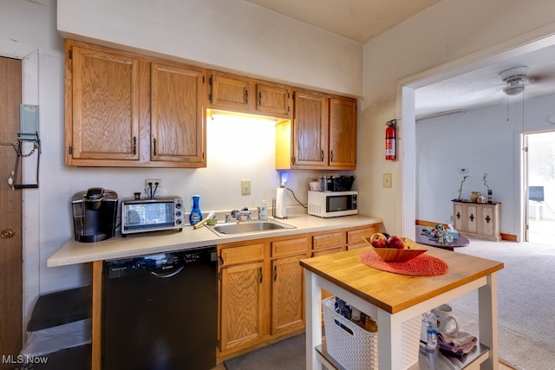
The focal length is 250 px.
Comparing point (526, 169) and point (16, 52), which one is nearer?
point (16, 52)

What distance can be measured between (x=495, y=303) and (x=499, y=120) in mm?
5306

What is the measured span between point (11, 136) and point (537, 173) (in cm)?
1016

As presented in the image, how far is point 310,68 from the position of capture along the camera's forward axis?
8.00 ft

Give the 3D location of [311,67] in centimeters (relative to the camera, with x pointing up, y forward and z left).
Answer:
(113, 244, -33)

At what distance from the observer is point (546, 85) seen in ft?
12.8

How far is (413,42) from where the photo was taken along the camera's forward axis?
89.6 inches

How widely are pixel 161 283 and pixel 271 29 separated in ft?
7.22

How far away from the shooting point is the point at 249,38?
84.4 inches

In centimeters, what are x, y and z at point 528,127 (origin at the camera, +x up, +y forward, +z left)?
(104, 461, -454)

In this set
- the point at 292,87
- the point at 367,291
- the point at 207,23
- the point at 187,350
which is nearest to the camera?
the point at 367,291

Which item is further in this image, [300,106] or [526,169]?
[526,169]

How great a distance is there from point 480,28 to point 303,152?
5.26 feet

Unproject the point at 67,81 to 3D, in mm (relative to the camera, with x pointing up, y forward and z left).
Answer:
(660, 1630, 1345)

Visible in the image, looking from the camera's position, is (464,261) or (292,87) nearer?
(464,261)

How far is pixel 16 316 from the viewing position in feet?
5.59

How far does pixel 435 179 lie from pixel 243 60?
18.8ft

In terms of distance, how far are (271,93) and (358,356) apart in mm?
2034

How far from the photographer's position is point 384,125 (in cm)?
251

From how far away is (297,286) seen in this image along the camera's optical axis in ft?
6.82

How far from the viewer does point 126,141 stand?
1.80 m

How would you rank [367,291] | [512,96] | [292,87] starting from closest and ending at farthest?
[367,291]
[292,87]
[512,96]

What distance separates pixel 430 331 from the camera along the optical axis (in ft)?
3.93
